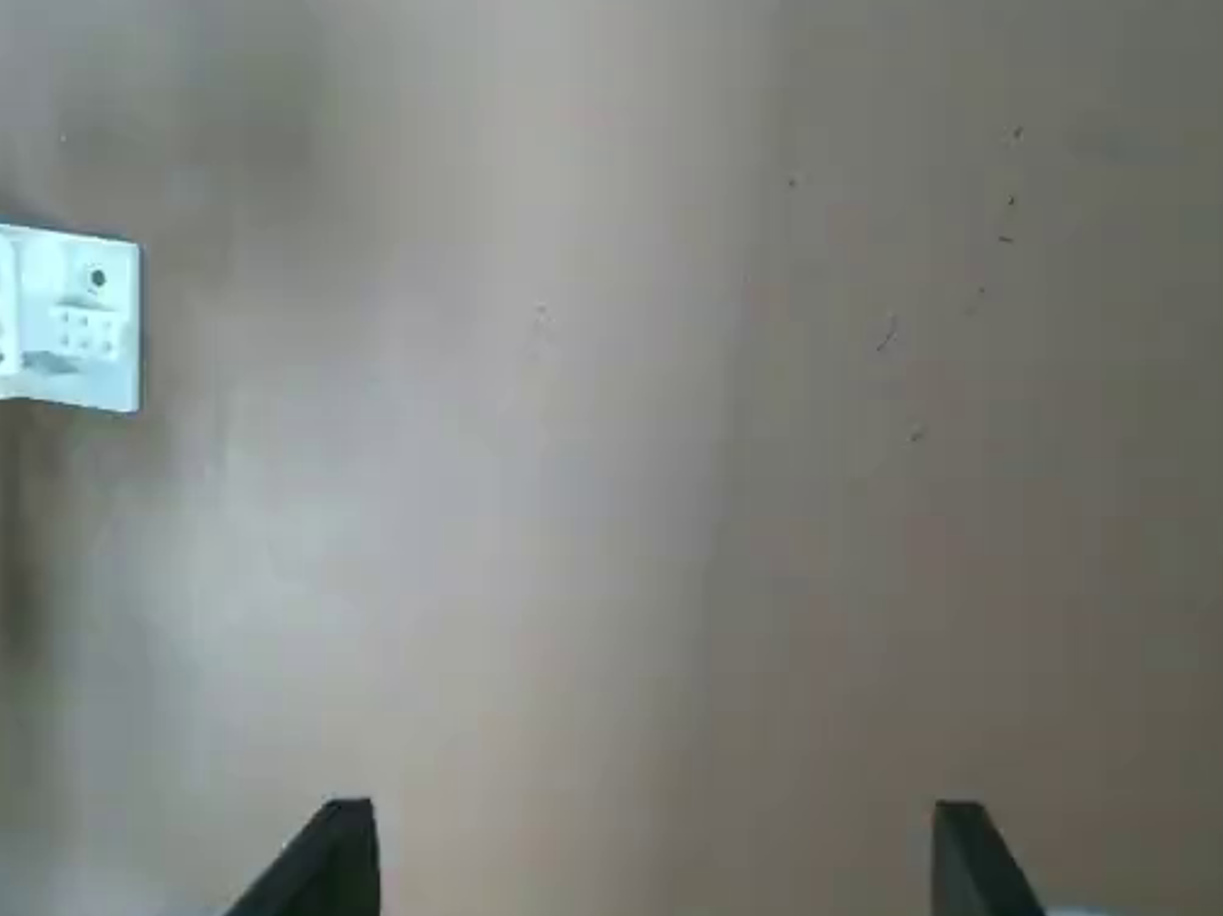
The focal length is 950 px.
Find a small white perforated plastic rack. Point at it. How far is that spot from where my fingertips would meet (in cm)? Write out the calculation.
Where the fingertips would meet: pixel (663, 812), depth ~ 15.6 cm
Small white perforated plastic rack: pixel (37, 320), depth ~ 53.3 cm
Forward = object depth - fingertip depth = 53.3 - 15.6 = 37.7 cm
Right of the fingertips ~ -37.7 cm
Down from the fingertips ~ -14.7 cm
Total distance = sqrt(forward**2 + right**2 + down**2) = sqrt(37.7**2 + (-37.7)**2 + (-14.7)**2) = 55.3 cm
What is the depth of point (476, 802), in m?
0.606
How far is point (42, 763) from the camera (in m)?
0.620
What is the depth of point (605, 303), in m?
0.534
